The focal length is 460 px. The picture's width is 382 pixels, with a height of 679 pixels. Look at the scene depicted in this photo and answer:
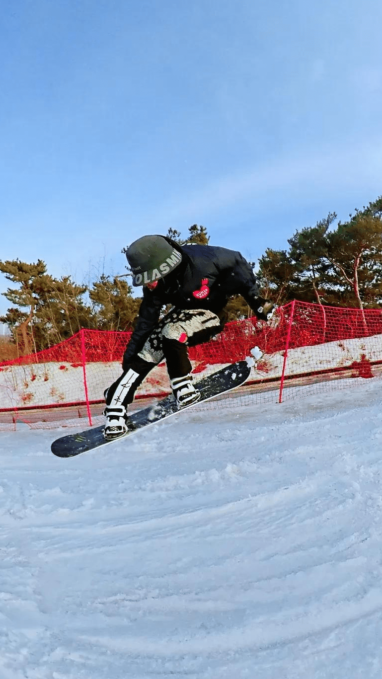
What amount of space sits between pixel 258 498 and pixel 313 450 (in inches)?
41.1

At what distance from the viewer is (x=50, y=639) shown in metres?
1.96

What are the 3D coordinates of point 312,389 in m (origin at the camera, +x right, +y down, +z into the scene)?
(2.25, 0.93, 8.64)

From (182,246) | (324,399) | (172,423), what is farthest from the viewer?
(324,399)

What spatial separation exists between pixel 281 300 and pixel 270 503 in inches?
807

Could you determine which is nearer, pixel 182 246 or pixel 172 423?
pixel 182 246

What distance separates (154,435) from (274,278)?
789 inches

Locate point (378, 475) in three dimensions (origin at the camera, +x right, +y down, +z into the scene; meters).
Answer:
(1.39, 1.01, 3.45)

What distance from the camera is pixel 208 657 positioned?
1.88 meters

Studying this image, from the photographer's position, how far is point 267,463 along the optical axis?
389 cm

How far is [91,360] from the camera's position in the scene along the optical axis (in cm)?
1311

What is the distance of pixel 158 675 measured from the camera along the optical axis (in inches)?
70.3

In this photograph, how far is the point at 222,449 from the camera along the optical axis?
4.55 meters

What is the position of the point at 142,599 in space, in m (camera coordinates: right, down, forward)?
(-0.24, 1.31, 2.29)

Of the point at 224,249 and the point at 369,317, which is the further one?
the point at 369,317

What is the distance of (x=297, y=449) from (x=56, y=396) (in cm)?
1043

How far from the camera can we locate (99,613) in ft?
7.15

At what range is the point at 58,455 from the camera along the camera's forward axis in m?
4.49

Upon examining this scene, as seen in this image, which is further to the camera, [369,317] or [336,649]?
[369,317]

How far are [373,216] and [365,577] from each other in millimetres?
24233

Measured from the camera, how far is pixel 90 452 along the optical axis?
4.46 m

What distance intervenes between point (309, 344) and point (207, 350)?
3.31m

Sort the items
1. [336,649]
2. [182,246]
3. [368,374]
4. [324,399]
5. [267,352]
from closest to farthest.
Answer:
[336,649], [182,246], [324,399], [368,374], [267,352]
